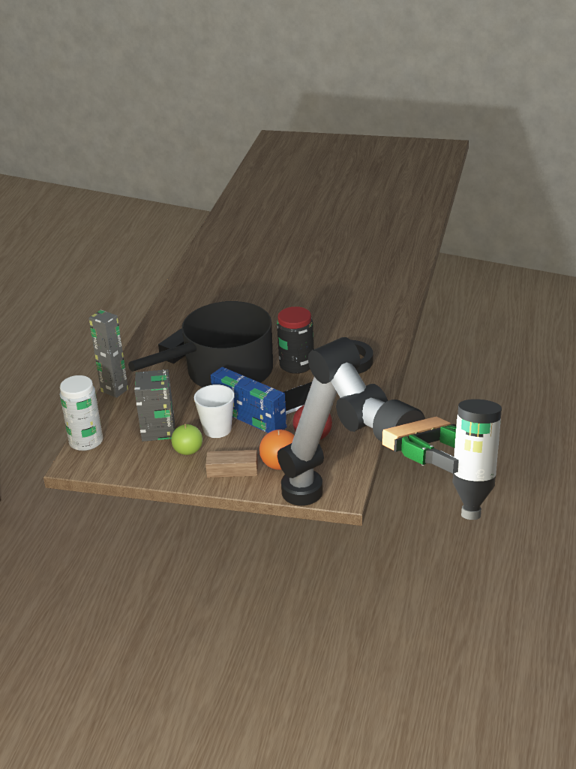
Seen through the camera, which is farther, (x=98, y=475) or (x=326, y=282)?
(x=326, y=282)

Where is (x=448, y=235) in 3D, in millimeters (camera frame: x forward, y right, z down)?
(4926, 647, -599)

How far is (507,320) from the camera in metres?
4.538

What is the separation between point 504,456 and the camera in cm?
387.7

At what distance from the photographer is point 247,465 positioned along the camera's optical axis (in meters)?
2.440

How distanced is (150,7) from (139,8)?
5.2 centimetres

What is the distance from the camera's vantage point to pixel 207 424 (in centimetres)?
254.5

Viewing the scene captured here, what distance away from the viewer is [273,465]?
2435 millimetres

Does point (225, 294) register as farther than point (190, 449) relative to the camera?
Yes

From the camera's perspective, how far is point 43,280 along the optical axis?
16.260ft

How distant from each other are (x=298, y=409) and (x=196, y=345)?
29.4 cm

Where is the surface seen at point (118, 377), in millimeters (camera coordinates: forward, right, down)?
(2687, -371, -16)

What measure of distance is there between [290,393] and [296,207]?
0.917m

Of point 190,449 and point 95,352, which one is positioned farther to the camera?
point 95,352

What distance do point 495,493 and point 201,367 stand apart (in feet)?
4.519

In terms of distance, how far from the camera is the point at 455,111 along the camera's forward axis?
4.622 meters

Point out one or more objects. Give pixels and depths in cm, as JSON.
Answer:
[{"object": "jar", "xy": [295, 339], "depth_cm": 268.9}, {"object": "block", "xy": [232, 463], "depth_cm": 243.7}]

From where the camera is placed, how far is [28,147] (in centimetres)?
566.2
